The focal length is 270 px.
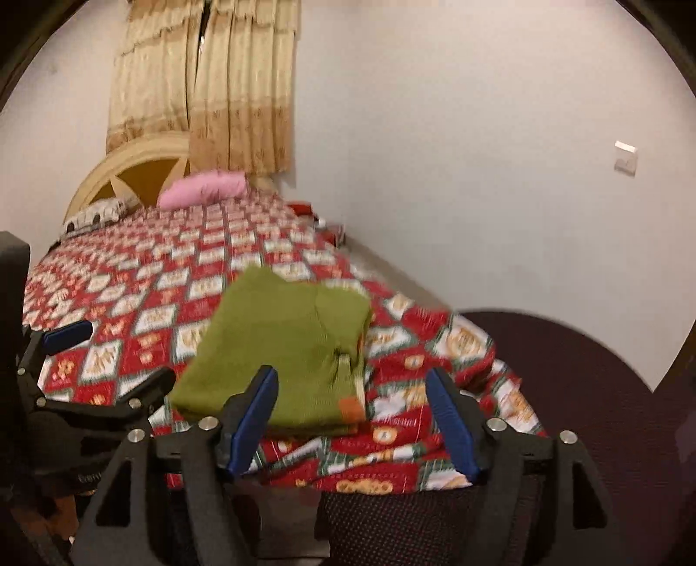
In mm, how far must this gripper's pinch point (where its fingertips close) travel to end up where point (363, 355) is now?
199

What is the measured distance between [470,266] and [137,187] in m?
2.25

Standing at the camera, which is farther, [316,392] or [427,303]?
[427,303]

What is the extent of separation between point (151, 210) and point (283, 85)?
131.4 cm

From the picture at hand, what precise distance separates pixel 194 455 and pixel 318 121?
2.30 m

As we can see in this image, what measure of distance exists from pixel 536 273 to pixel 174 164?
2263 mm

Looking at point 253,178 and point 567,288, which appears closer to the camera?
point 567,288

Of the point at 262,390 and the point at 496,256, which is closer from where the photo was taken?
the point at 262,390

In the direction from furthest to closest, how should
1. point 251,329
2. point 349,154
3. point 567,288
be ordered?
point 349,154, point 567,288, point 251,329

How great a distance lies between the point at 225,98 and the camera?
4.409ft

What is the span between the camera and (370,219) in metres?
1.95

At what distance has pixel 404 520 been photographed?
16.4 centimetres

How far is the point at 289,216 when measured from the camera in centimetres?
113.2

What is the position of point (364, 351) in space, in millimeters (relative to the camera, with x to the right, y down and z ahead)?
(19, 70, 367)

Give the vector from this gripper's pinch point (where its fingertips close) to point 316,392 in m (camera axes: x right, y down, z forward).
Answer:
(-0.037, 0.056, 0.128)

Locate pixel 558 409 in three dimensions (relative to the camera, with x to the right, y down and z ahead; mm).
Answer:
(286, 150, 264)

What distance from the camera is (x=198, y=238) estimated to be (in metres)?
0.78

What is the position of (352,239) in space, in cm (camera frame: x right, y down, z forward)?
(1.1, -51.9, 226.0)

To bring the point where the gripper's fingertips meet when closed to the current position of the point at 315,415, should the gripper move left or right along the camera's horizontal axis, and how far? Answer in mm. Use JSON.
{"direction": "left", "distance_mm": 36}

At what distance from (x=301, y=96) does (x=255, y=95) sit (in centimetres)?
38.5

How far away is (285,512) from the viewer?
0.549 feet

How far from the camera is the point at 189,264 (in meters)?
0.60

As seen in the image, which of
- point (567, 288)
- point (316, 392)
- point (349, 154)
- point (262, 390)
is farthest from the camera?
point (349, 154)

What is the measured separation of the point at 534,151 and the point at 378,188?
3.820ft

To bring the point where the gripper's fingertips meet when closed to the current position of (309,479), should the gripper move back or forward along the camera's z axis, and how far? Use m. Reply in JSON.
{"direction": "forward", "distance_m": 0.072}

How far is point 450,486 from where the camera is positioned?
0.19m

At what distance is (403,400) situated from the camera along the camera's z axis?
0.929 feet
